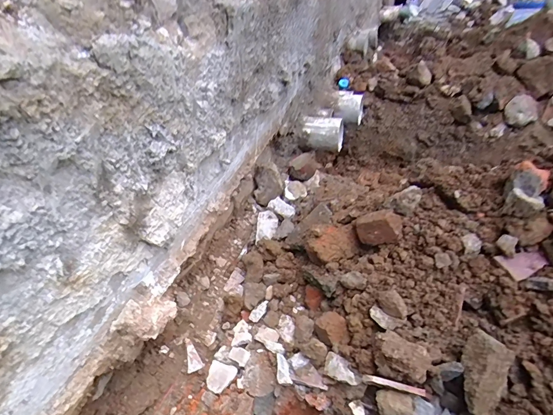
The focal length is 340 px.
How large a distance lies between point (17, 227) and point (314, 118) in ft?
3.50

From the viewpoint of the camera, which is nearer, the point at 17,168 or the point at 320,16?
the point at 17,168

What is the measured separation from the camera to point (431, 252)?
0.59m

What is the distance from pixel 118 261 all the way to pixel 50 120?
0.20 m

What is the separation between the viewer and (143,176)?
45.7 cm

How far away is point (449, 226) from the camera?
0.62 m

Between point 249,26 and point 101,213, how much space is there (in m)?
0.50

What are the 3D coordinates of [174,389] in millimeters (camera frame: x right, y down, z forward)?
(-174, 311, 578)

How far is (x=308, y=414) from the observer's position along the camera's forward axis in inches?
22.30

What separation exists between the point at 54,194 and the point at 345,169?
1465 millimetres

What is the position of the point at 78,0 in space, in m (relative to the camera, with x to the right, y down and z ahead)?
(-0.211, -0.220, 0.363)

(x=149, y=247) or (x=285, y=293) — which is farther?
(x=285, y=293)

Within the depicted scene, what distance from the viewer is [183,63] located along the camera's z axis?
0.53m

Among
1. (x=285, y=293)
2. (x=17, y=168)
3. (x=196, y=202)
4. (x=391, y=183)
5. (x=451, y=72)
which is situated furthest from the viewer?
(x=451, y=72)

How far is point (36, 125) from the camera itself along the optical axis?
0.31 m

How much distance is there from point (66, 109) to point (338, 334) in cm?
50.5

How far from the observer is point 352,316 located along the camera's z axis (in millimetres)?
584

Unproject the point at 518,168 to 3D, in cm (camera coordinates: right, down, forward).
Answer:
(42.8, -6.9, 60.3)

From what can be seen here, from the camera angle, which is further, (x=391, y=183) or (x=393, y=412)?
(x=391, y=183)

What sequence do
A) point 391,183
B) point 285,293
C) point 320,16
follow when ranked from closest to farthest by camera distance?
1. point 285,293
2. point 391,183
3. point 320,16

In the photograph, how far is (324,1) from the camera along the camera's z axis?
1.30m

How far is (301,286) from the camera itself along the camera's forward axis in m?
0.70

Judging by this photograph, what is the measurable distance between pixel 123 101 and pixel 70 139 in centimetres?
8.7
